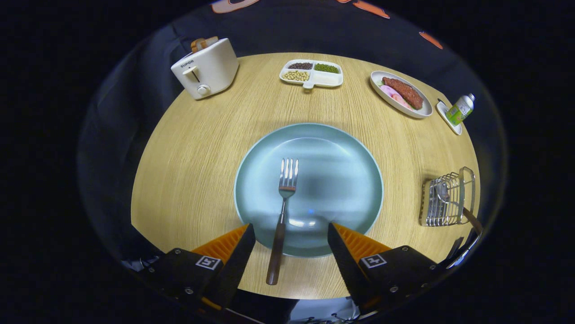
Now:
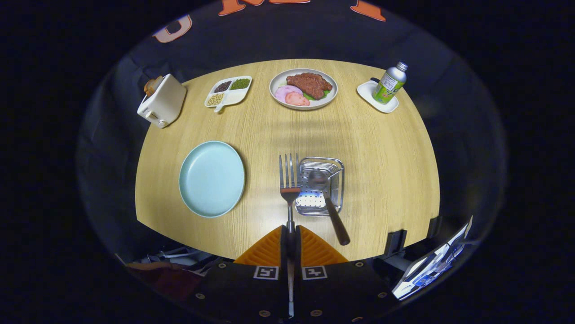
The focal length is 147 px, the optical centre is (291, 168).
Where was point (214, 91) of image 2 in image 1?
[290, 67]
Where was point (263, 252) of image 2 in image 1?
on the gripper
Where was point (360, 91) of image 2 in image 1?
[439, 109]
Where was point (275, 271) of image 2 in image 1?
on the gripper
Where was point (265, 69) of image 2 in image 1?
[346, 64]
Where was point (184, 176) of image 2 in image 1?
[245, 176]
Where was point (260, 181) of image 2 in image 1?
[388, 196]
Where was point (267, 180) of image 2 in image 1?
[395, 194]
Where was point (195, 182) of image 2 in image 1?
[270, 190]
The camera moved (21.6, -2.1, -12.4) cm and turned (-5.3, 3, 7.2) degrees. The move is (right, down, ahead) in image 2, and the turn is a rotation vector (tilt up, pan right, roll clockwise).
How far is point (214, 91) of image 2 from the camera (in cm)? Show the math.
Same point in image 1: (290, 67)
Lens distortion: too large to triangulate
Depth by eye ≈ 41.0 cm
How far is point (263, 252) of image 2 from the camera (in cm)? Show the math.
Same point in image 1: it moves with the camera, so can't triangulate
Depth by eye ≈ 9.1 cm
